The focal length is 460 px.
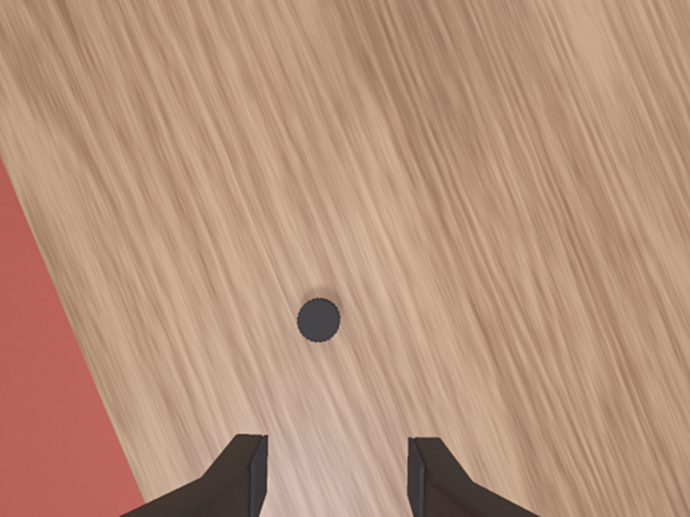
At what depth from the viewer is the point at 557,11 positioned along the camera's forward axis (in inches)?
11.31

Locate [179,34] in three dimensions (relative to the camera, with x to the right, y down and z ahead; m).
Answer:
(-0.104, -0.141, 0.290)

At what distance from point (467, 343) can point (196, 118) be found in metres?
0.222

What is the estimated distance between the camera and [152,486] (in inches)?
11.62

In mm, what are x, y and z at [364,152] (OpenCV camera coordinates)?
(12, -67, 290)

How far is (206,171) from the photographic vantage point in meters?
0.291

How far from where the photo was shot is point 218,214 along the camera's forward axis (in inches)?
11.49

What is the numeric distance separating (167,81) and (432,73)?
6.57 inches

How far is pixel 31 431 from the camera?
90.9 centimetres

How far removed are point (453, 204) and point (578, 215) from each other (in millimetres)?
78

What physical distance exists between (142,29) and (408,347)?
26.1 centimetres

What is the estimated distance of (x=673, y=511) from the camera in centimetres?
29.2

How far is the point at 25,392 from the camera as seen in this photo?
2.977 feet

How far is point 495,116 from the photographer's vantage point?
0.947ft
